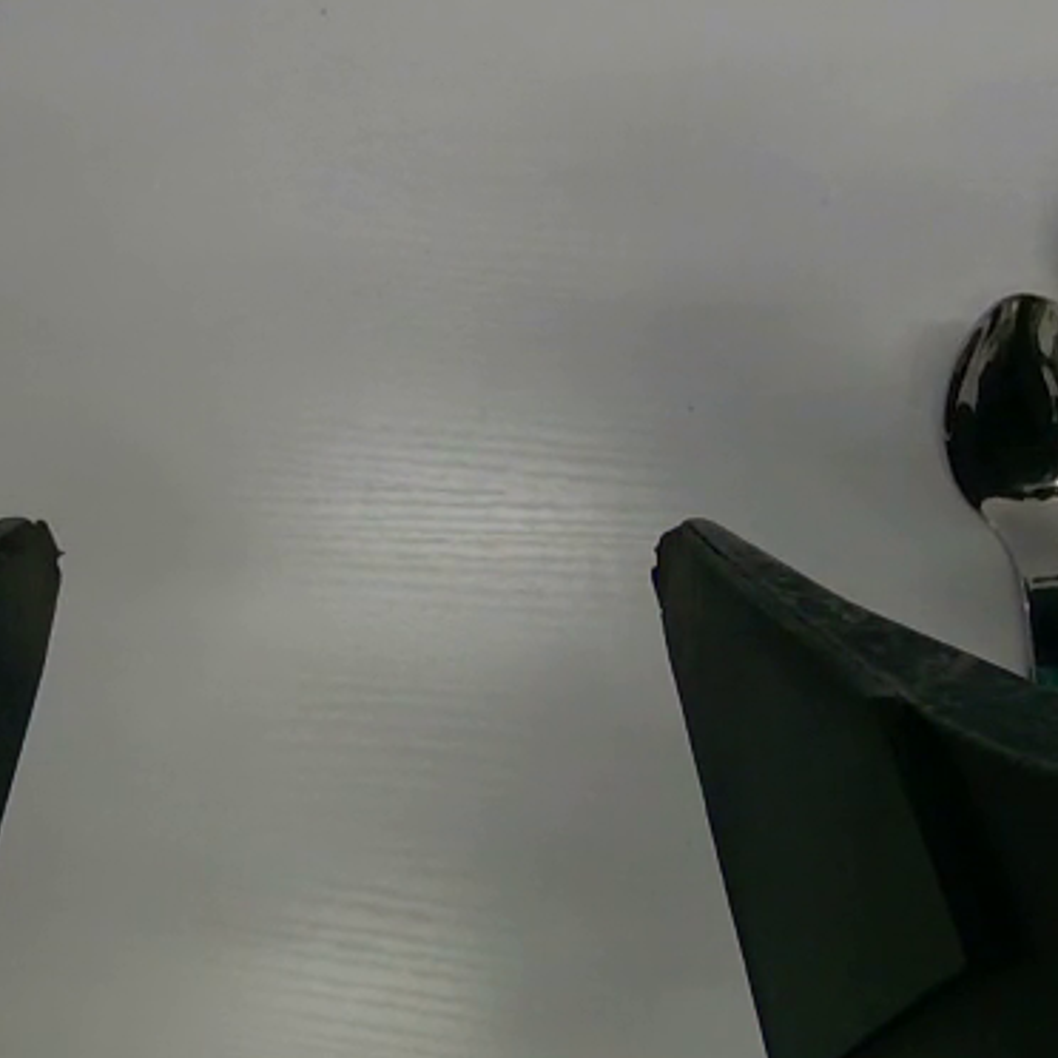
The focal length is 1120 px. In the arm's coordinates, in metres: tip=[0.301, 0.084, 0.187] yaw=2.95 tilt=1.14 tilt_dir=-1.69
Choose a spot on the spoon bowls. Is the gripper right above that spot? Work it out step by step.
Spoon bowls: at (1028, 396)
Where the gripper would land: (463, 611)
Gap right in the image ≈ 0.150 m
Gap up in the image ≈ 0.051 m
Image right, in the arm's axes = (cos(yaw), sin(yaw)) = (cos(2.95), sin(2.95)) = (-0.982, 0.190)
Image up, in the arm's axes = (-sin(yaw), cos(yaw)) = (-0.190, -0.982)
Move = gap right · image right + gap up · image up = 0.150 · (-0.982, 0.190) + 0.051 · (-0.190, -0.982) = (-0.157, -0.022) m
Target = tip + move = (0.301, 0.084) + (-0.157, -0.022) = (0.144, 0.062) m
Length of the move = √((-0.157)² + (-0.022)²) = 0.159 m
Lined up (within 0.02 m)? 0.159 ≥ 0.02, so no
